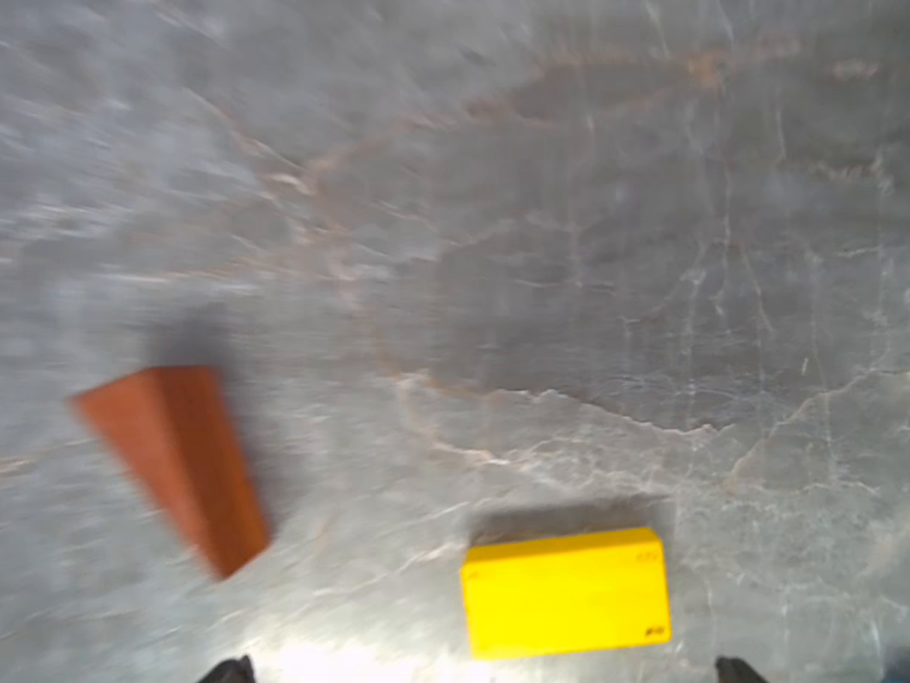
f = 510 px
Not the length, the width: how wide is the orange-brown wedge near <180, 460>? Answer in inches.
Around 1.3 inches across.
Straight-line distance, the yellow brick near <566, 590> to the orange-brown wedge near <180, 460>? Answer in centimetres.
Somewhere around 11.5 centimetres.
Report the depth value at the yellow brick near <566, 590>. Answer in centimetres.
Roughly 14.8 centimetres.
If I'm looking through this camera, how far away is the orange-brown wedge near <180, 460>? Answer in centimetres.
About 14.1 centimetres.
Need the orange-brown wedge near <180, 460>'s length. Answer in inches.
Maybe 2.5 inches.
